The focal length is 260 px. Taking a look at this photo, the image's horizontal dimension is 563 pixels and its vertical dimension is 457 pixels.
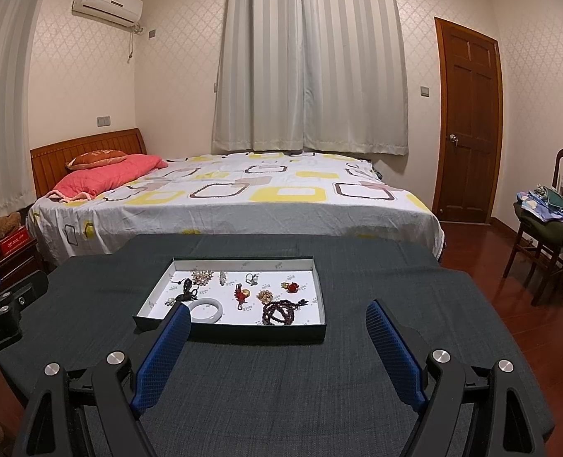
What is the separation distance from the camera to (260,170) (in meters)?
1.395

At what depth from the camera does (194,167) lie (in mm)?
1688

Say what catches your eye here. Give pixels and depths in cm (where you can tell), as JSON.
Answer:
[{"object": "white floor", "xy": [240, 317], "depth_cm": 42.5}, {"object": "dark cloth-covered table", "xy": [275, 395], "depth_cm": 28.0}, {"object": "dark bead bracelet", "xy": [280, 311]}, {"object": "pale jade bangle", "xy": [208, 309]}, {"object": "pearl brooch", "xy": [201, 276], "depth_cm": 53.4}, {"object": "bed", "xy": [234, 197], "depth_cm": 88.9}]

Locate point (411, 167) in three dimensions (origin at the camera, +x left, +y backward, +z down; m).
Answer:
(-1.181, -2.058, -0.564)

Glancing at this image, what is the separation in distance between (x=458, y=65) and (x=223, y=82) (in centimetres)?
220.6

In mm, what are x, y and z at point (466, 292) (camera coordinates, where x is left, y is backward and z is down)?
(-409, -439, 136)

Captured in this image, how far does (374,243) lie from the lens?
0.707m

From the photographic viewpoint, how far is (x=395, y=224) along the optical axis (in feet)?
2.465

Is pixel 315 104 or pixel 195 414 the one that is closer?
pixel 195 414

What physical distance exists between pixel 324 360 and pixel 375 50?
2.258m

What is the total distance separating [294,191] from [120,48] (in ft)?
7.799

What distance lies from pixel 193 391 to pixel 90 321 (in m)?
0.288

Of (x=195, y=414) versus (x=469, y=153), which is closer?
(x=195, y=414)

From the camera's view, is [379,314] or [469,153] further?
[469,153]

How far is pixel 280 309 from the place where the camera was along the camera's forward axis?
0.437 metres

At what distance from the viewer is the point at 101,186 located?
1.180 meters

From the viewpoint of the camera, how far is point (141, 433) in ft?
0.132

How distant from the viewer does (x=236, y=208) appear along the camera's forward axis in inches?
31.98
